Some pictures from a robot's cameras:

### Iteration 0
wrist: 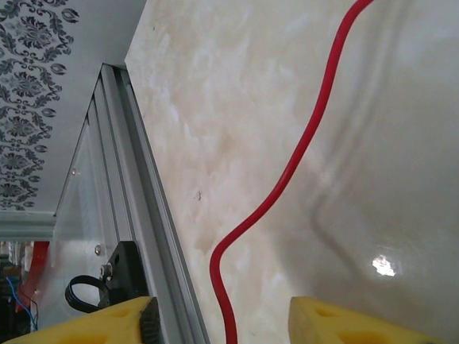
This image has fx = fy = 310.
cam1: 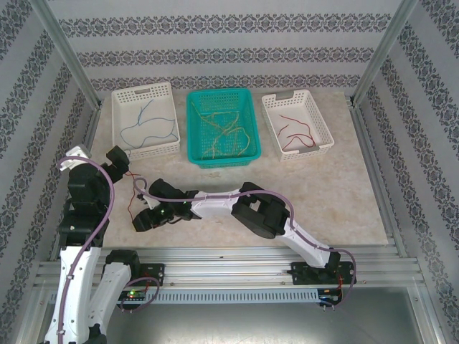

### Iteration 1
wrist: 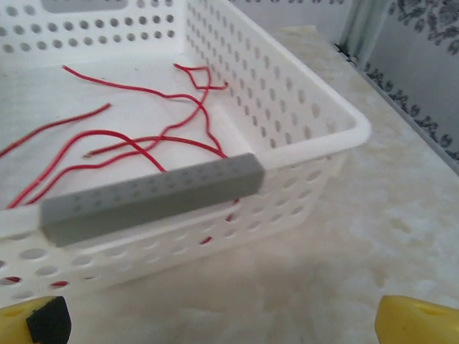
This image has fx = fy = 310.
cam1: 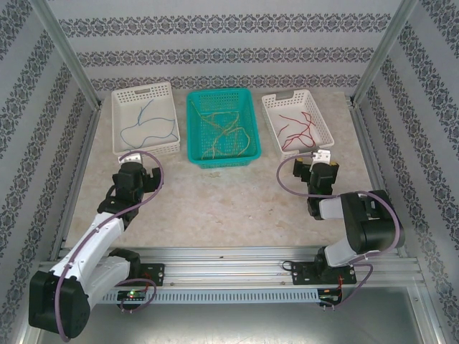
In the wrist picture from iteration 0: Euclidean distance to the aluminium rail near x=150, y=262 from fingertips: 128 mm.
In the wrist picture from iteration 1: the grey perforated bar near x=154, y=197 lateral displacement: Left: 24 mm.
